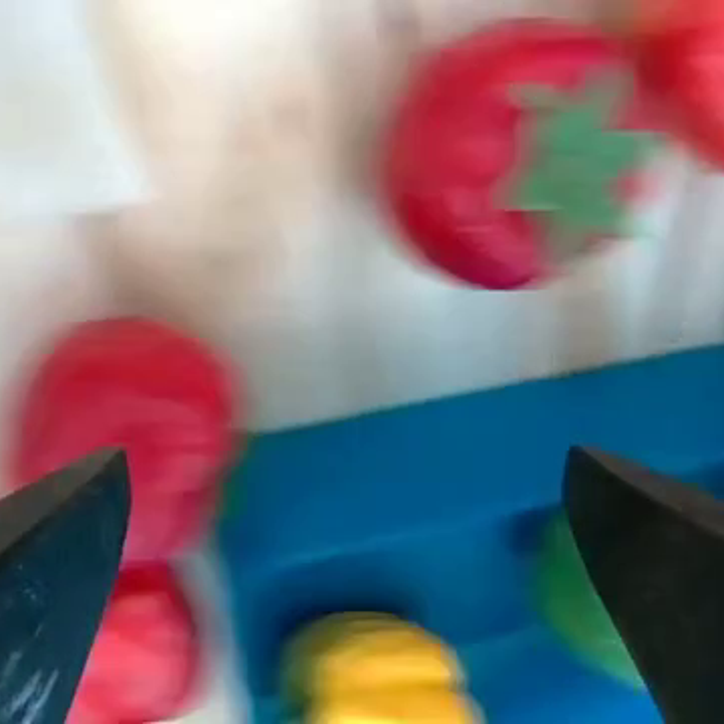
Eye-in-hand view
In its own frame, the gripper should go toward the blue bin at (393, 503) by 2.1 centimetres to the right and 5.3 centimetres down.
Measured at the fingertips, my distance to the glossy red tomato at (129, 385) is 7.7 centimetres.
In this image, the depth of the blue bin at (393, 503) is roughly 19.8 centimetres.
